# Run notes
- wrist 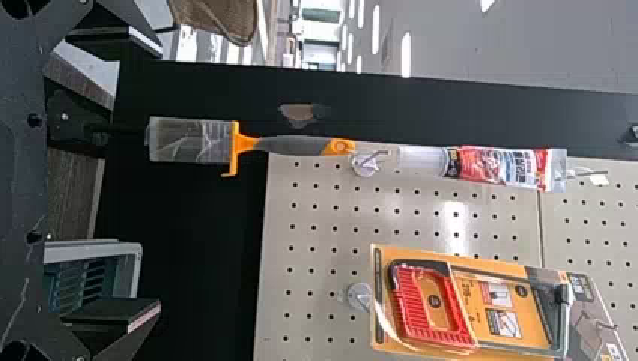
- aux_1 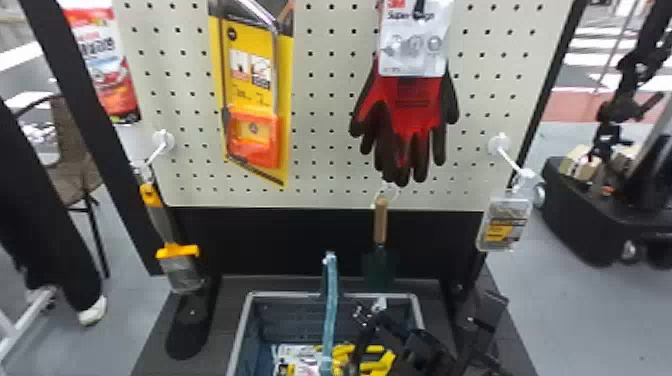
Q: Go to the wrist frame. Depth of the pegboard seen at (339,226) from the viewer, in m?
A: About 0.452 metres
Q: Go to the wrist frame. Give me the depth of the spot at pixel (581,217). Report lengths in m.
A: About 0.478 metres
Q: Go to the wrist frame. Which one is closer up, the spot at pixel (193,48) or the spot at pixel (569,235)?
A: The spot at pixel (569,235)
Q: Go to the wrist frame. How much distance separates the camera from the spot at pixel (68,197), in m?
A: About 0.443 metres
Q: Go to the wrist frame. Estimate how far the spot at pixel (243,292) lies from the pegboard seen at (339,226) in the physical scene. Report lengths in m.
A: About 0.165 metres
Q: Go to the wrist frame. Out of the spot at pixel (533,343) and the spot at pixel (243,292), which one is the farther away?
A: The spot at pixel (243,292)
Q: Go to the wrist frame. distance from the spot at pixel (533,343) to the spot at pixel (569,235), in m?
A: About 0.214 metres
